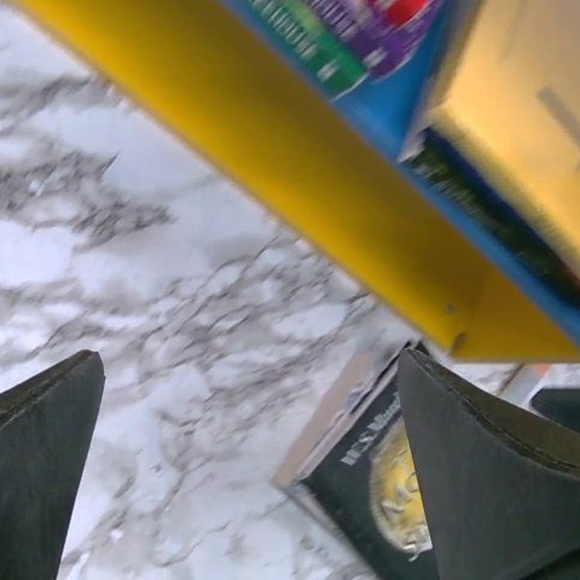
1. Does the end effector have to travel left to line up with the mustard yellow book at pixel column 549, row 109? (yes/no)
No
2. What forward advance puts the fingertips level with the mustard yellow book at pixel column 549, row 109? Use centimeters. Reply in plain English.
Only counting the approach direction, the mustard yellow book at pixel column 549, row 109 is forward of the fingertip plane by 16.9 centimetres.
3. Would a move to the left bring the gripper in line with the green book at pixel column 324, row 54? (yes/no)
No
